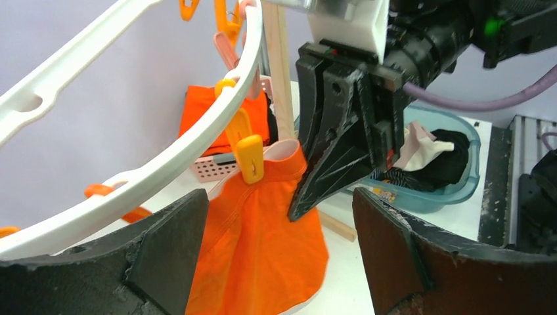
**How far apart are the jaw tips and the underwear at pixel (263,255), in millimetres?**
approx 113 mm

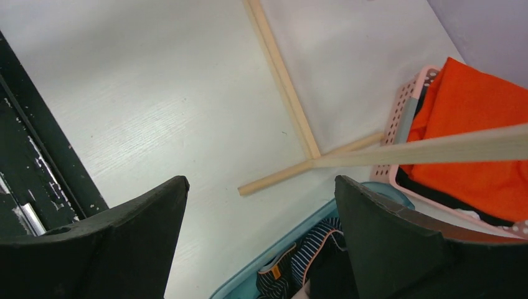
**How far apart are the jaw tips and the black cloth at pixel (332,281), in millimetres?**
approx 284 mm

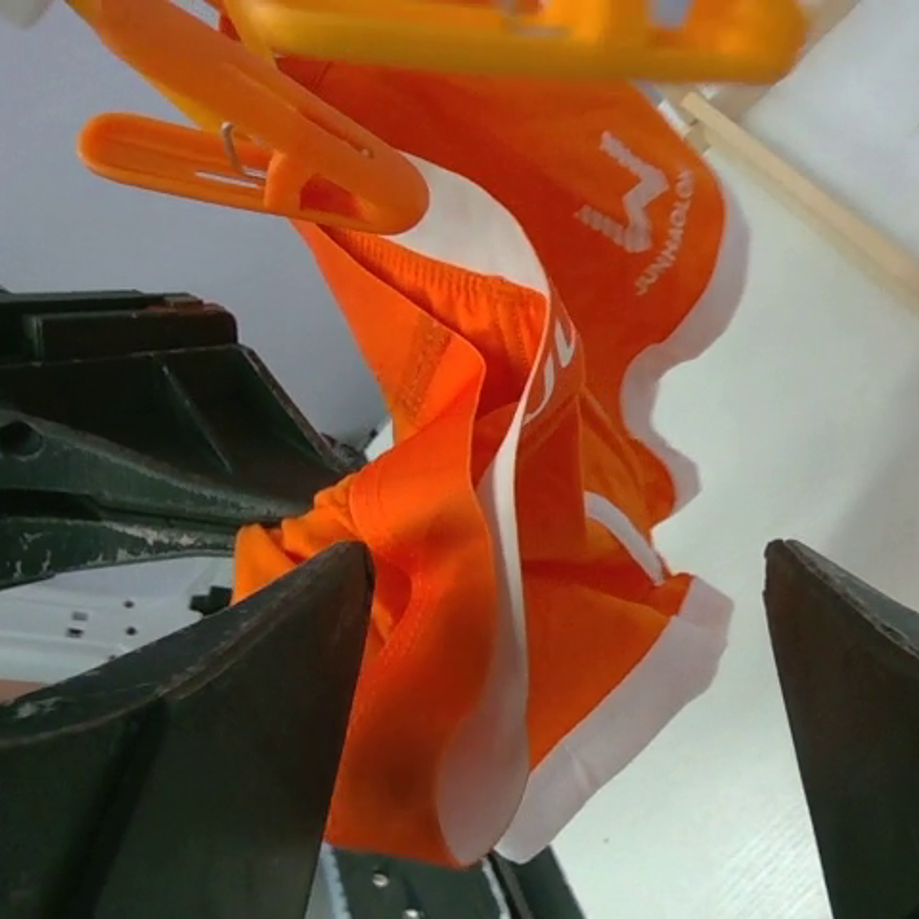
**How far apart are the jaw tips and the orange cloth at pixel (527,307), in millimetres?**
approx 53 mm

